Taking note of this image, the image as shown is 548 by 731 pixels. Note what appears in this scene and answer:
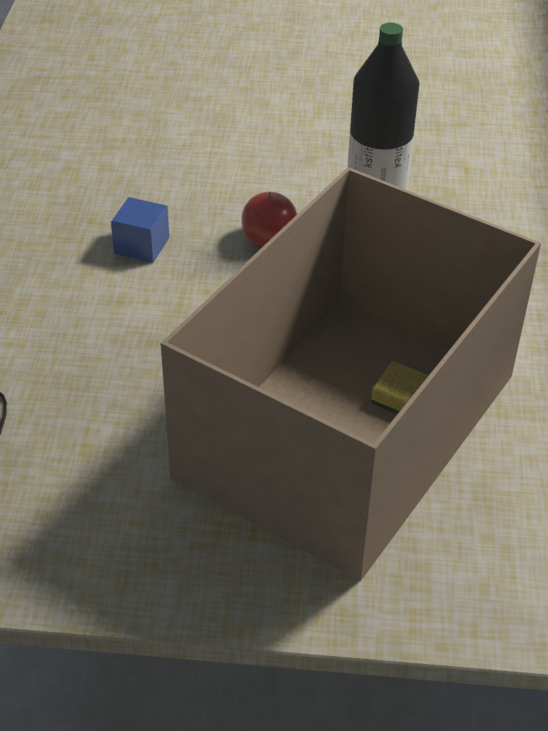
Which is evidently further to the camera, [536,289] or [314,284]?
[536,289]

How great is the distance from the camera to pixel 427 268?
150.2cm

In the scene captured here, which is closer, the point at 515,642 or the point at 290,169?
the point at 515,642

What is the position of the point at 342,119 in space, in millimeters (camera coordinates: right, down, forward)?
(112, -399, 1947)

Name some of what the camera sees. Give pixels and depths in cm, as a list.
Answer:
- bottle [384,111]: 157.9 cm

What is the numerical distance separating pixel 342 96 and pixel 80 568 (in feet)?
3.302

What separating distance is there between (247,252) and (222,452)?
468 mm

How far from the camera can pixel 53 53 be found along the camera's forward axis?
81.86 inches

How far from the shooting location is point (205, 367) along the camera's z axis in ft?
4.052

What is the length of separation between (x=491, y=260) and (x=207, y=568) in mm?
496

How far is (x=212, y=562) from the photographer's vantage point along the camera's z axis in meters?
1.327

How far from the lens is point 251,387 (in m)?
1.212

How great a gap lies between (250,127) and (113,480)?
2.456ft

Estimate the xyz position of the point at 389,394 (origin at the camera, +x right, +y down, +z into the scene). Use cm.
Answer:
(14.2, 3.5, 146.9)

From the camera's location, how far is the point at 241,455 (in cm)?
129.6

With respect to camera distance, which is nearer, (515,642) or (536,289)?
(515,642)

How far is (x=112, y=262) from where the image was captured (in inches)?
66.38

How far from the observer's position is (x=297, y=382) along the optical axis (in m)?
1.520
